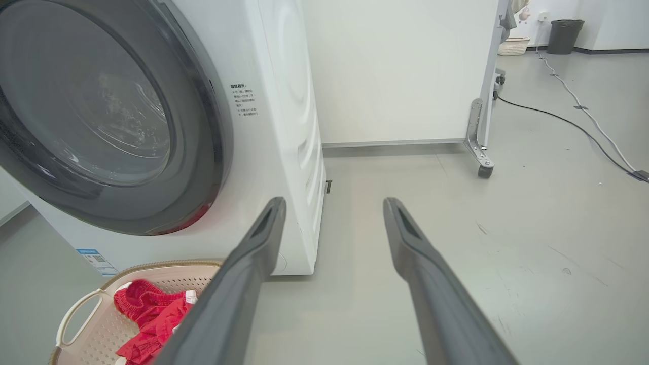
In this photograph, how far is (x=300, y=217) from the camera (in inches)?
19.13

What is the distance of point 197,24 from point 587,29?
3.25 metres

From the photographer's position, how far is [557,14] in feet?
7.11

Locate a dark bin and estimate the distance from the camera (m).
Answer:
(564,35), 2.111 m

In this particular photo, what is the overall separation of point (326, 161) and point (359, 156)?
5.62 inches

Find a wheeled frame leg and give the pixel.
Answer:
(481,151)

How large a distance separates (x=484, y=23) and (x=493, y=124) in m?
0.59

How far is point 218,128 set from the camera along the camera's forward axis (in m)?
0.33

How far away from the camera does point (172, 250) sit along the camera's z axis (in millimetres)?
549

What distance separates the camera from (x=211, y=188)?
384 millimetres

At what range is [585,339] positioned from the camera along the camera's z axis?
0.42 metres

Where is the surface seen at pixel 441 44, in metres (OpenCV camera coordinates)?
(0.371, -0.425, 0.771)

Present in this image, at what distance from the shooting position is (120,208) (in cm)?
44.7

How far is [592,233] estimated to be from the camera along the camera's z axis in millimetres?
610

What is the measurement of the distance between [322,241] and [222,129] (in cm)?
45.2

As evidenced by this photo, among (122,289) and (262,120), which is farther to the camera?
(122,289)

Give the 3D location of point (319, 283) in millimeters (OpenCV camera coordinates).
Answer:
(-9, 241, 590)

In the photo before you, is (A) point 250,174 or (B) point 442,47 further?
(B) point 442,47

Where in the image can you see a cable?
(583, 112)

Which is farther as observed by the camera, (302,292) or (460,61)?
(460,61)
